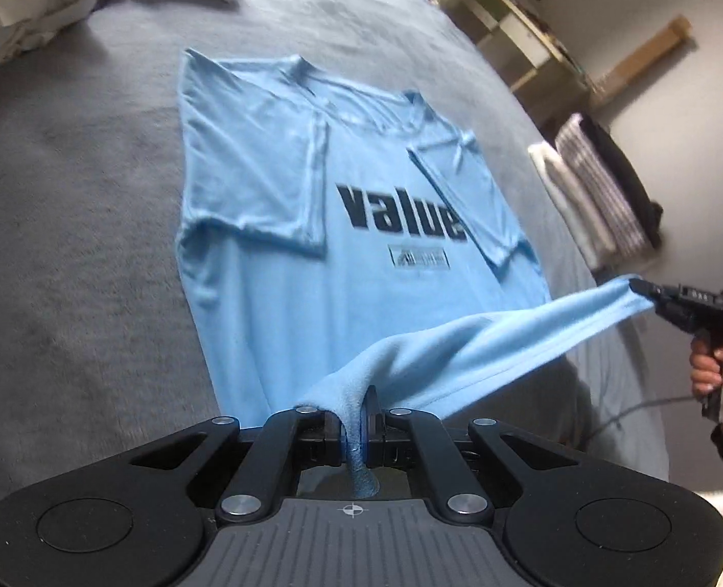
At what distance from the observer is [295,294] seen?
0.935 feet

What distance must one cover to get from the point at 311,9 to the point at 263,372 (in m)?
0.579

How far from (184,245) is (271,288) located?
0.232ft

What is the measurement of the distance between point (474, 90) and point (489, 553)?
856 millimetres

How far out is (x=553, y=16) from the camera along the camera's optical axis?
1.399 m

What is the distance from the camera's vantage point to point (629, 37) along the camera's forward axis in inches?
46.56

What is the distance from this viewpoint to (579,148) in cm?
61.8

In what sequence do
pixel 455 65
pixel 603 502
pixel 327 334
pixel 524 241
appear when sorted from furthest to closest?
pixel 455 65 > pixel 524 241 > pixel 327 334 > pixel 603 502

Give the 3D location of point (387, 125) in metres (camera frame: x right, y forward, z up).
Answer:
(0.032, 0.446, 0.209)

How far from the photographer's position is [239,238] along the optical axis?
0.275 m

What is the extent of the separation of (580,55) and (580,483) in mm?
2080

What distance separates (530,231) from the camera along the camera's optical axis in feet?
1.845

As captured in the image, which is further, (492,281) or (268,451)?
(492,281)

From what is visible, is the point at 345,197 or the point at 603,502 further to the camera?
the point at 345,197

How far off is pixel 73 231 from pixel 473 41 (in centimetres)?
183.5

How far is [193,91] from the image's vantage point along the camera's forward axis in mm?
295

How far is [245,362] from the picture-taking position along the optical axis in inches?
9.59

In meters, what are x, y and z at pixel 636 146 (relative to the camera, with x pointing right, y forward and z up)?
(1.311, 1.381, 0.710)

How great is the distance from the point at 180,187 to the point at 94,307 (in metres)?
0.113

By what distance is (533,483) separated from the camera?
0.209 feet

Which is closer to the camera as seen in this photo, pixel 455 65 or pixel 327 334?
pixel 327 334

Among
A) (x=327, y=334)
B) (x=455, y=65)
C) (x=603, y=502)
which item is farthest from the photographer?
(x=455, y=65)

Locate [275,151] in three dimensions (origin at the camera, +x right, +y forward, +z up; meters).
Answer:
(-0.077, 0.324, 0.129)
